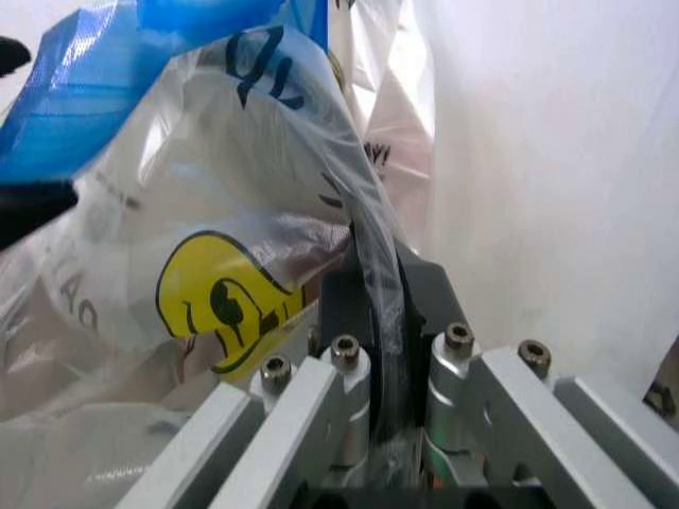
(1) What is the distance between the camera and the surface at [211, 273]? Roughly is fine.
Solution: Roughly 6 in.
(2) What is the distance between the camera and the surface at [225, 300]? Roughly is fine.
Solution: Roughly 6 in.
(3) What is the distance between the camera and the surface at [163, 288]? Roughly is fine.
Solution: Roughly 6 in.
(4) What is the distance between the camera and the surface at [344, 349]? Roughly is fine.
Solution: Roughly 3 in.
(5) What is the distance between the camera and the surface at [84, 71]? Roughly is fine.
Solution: Roughly 4 in.
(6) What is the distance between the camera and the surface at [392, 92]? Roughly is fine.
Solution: Roughly 14 in.
